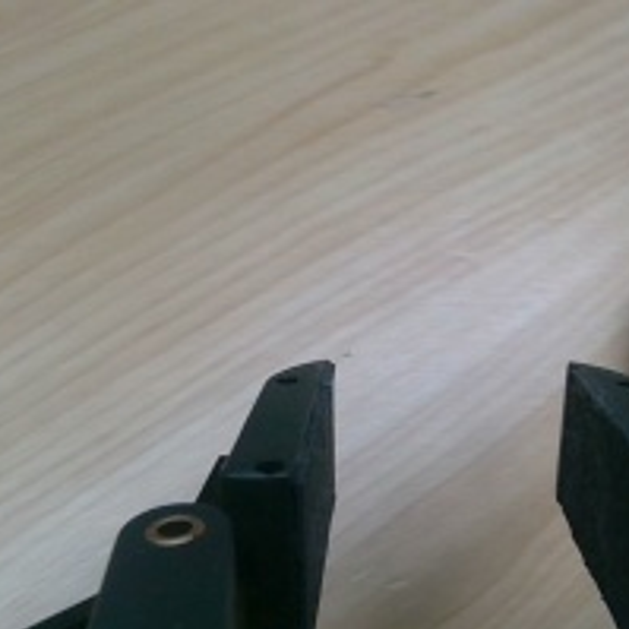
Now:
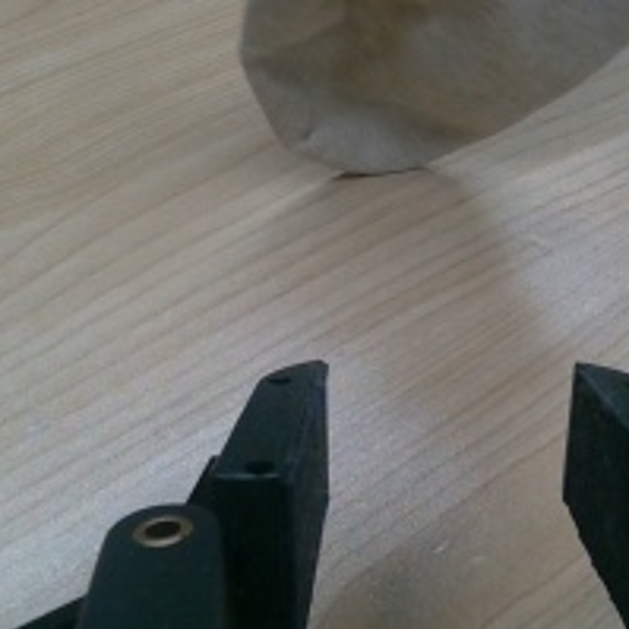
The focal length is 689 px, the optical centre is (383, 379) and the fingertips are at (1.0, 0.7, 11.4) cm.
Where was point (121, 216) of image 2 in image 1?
[45, 252]
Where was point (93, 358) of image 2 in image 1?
[19, 397]
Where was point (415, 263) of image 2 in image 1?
[340, 285]
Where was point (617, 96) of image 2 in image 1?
[548, 101]
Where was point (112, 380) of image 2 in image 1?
[38, 419]
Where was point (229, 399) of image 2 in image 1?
[156, 431]
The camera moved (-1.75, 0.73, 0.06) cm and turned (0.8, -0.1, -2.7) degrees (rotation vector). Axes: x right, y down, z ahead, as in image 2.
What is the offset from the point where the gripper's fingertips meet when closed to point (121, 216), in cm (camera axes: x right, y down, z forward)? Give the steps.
Same point in image 1: (45, 252)
Lens distortion: small
Corrected for the turn = (45, 252) rotated by (-0.8, 0.1, 2.7) degrees = (53, 246)
Shift in x = 53 - 121 = -68 px
Pixels from centre = 53 - 383 = -330 px
Depth = (focal length * move right - pixels from centre * move ahead) / shift = (689 * (-1.75) - (-330) * 0.06) / (-68) = (-1205.75 - (-19.8)) / (-68) = -1185.95 / (-68) = 17.4 cm
Right of the camera = (x - centre x) * depth / focal length = (121 - 383) * 17.4 / 689 = -6.6 cm
Down from the camera = (y - centre y) * depth / focal length = (216 - 379) * 17.4 / 689 = -4.1 cm
From the fingertips = (right, down, depth) - fingertips = (-6.6, -4.1, 17.4) - (1.0, 0.7, 11.4) = (-7.6, -4.8, 6.0) cm
Is that point where the fingertips would close? no
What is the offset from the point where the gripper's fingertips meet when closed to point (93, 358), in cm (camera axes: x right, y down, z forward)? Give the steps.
Same point in image 1: (19, 397)
Lens distortion: small
Corrected for the turn = (19, 397) rotated by (-0.8, 0.1, 2.7) degrees = (20, 389)
Shift in x = 20 - 93 = -73 px
Pixels from centre = 20 - 383 = -363 px
Depth = (focal length * move right - pixels from centre * move ahead) / shift = (689 * (-1.75) - (-363) * 0.06) / (-73) = (-1205.75 - (-21.78)) / (-73) = -1183.97 / (-73) = 16.2 cm
Right of the camera = (x - centre x) * depth / focal length = (93 - 383) * 16.2 / 689 = -6.8 cm
Down from the camera = (y - centre y) * depth / focal length = (358 - 379) * 16.2 / 689 = -0.5 cm
From the fingertips = (right, down, depth) - fingertips = (-6.8, -0.5, 16.2) - (1.0, 0.7, 11.4) = (-7.8, -1.2, 4.8) cm
Is that point where the fingertips would close? no
